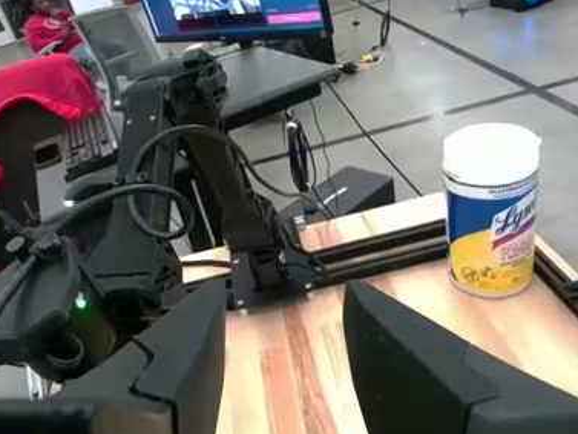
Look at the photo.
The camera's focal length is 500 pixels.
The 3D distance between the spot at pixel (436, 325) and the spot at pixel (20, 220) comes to 1.703 metres.
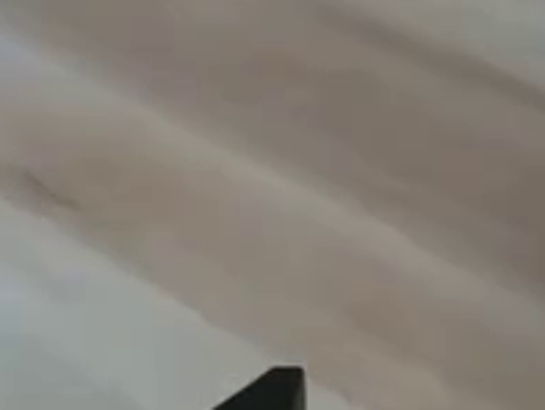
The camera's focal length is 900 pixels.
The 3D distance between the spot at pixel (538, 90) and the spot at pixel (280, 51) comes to 0.048 metres.
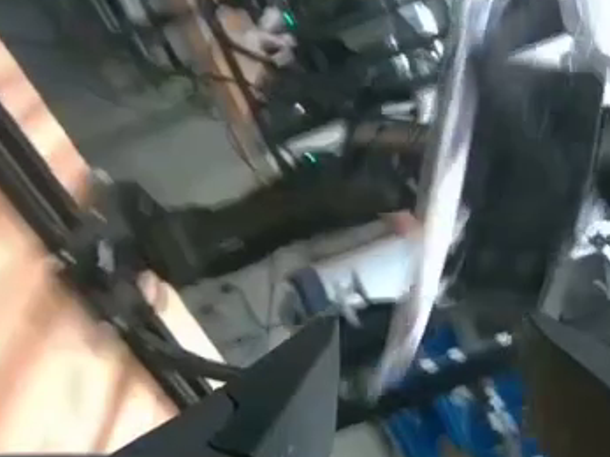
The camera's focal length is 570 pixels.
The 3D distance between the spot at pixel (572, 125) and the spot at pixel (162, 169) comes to 2.951 metres.
